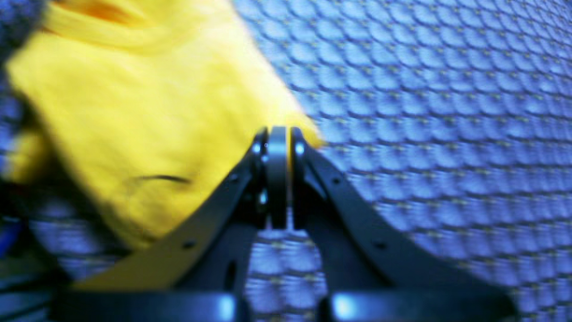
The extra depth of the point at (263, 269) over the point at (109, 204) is 4 cm.
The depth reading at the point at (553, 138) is 25 cm.
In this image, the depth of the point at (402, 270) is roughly 5 cm.
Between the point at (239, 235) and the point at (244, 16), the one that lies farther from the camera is the point at (244, 16).
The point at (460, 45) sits 26 cm from the camera.
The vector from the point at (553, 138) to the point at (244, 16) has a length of 34 cm.
